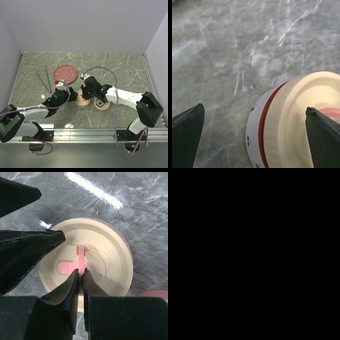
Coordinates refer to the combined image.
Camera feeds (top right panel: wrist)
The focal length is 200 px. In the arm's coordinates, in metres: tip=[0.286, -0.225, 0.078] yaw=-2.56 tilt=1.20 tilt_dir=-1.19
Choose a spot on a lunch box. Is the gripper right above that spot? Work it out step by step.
Lunch box: at (268, 142)
Going straight down, the gripper lands at: (226, 119)
Gap right in the picture ≈ 0.015 m
Gap up in the picture ≈ -0.023 m
Picture right, in the arm's axes = (cos(yaw), sin(yaw)) = (cos(-2.56), sin(-2.56)) = (-0.836, -0.549)
Picture up, in the arm's axes = (-sin(yaw), cos(yaw)) = (0.549, -0.836)
Move = gap right × picture right + gap up × picture up = 0.015 × (-0.836, -0.549) + (-0.023) × (0.549, -0.836) = (-0.025, 0.011) m
Target = tip + move = (0.286, -0.225) + (-0.025, 0.011) = (0.261, -0.214) m
Distance to move = √((-0.025)² + 0.011²) = 0.027 m
Lined up (within 0.02 m)? 0.027 ≥ 0.02, so no
